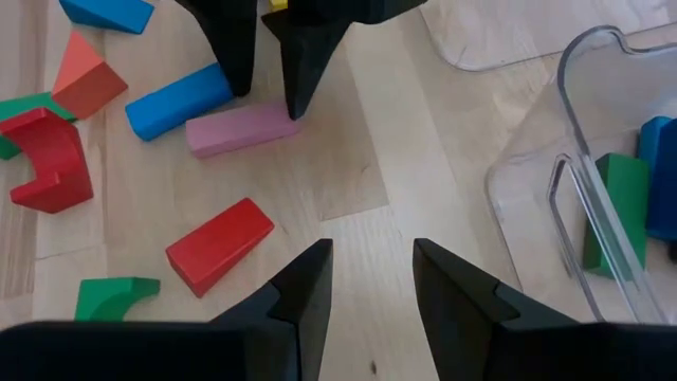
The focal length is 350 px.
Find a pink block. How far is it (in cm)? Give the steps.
Pixel: (240, 127)
Edges: (236, 109), (246, 146)
Span in the image = √((246 − 236)² + (146 − 109)²) = 38 px
Actual span ≈ 2.6 cm
Distance = focal length × actual span ÷ span in the image = 350 × 2.6 ÷ 38 = 23.9 cm
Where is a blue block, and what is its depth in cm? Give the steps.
Pixel: (198, 93)
Edges: (131, 126), (225, 79)
Span in the image = √((225 − 131)² + (126 − 79)²) = 105 px
Actual span ≈ 7.2 cm
Distance = focal length × actual span ÷ span in the image = 350 × 7.2 ÷ 105 = 24.0 cm
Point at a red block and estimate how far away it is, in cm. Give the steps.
Pixel: (207, 252)
Edges: (181, 275), (255, 205)
Span in the image = √((255 − 181)² + (275 − 205)²) = 102 px
Actual span ≈ 6.0 cm
Distance = focal length × actual span ÷ span in the image = 350 × 6.0 ÷ 102 = 20.6 cm
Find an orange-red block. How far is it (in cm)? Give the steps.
Pixel: (88, 86)
Edges: (55, 101), (101, 58)
Span in the image = √((101 − 55)² + (101 − 58)²) = 63 px
Actual span ≈ 4.1 cm
Distance = focal length × actual span ÷ span in the image = 350 × 4.1 ÷ 63 = 22.8 cm
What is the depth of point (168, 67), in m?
0.27
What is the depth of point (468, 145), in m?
0.24
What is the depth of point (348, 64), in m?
0.26
